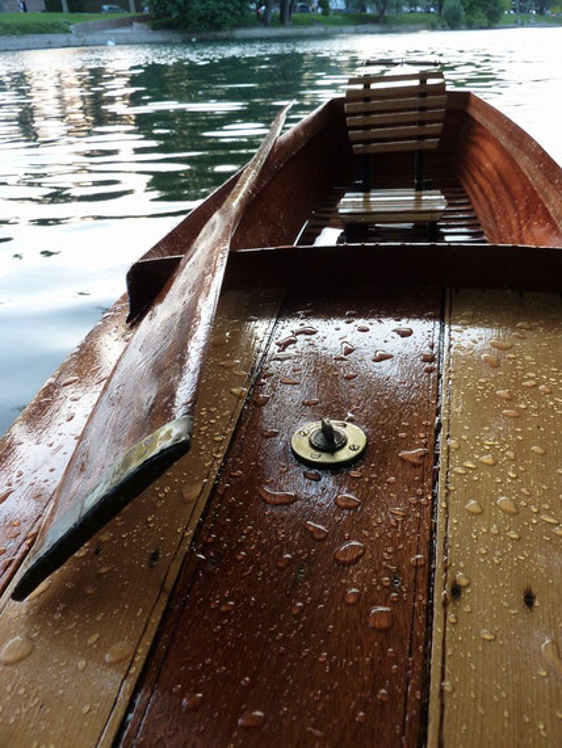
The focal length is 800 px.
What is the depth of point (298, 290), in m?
0.963
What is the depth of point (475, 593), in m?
0.559
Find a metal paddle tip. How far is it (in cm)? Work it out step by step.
Pixel: (105, 501)
Endpoints: (12, 591), (191, 417)
Apparent span = √((191 - 12)² + (591 - 417)²) = 250 px
Physical span ≈ 16.4 cm
Depth = focal length × physical span / apparent span = 800 × 16.4 / 250 = 52.5 cm
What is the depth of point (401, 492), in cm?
63.9
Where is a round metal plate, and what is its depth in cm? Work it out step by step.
Pixel: (326, 456)
Endpoints: (292, 446), (365, 444)
Apparent span = √((365 - 292)² + (446 - 444)²) = 73 px
Physical span ≈ 6.2 cm
Depth = focal length × physical span / apparent span = 800 × 6.2 / 73 = 67.9 cm
